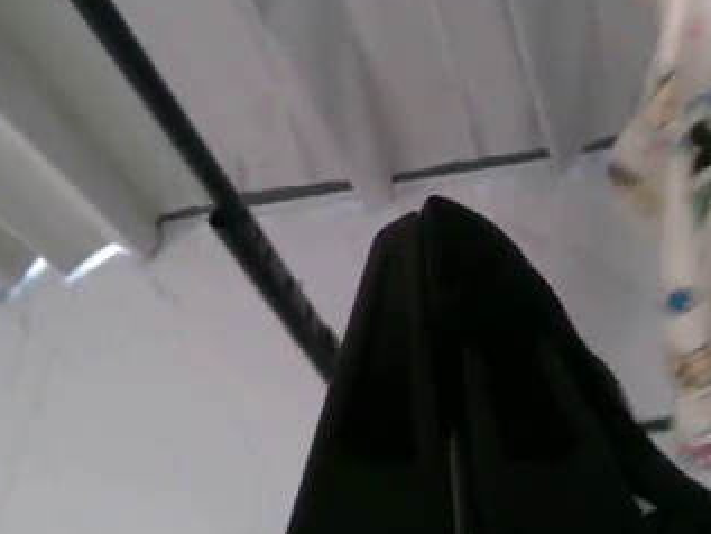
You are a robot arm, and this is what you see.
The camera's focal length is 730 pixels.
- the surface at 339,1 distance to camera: 1.24 m
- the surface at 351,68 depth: 1.33 m
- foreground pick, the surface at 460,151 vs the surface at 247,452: the surface at 247,452
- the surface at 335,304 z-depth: 1.42 m
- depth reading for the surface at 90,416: 1.44 m
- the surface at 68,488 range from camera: 1.36 m
